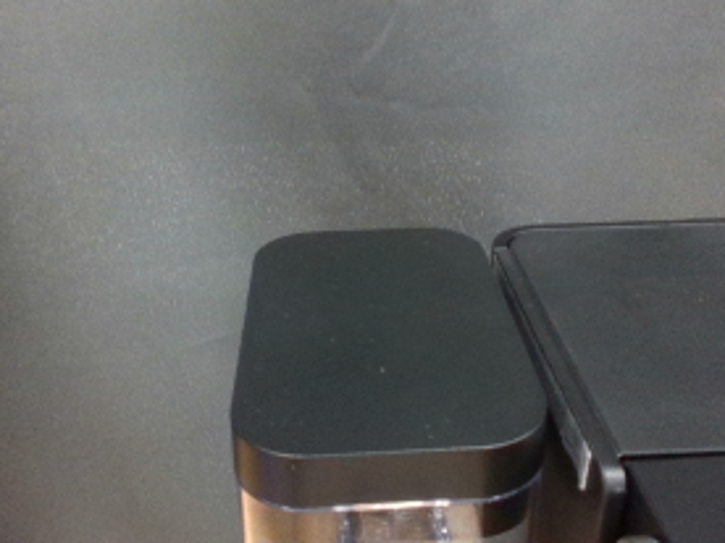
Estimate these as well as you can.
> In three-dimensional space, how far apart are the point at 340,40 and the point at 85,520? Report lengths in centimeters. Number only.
31.3
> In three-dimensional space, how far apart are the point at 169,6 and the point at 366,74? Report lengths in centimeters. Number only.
8.9
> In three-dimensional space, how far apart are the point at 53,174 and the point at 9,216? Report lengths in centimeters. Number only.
3.2
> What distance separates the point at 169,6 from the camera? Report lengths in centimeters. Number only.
34.8
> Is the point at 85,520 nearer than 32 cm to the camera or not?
no
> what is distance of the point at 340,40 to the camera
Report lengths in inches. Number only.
13.9
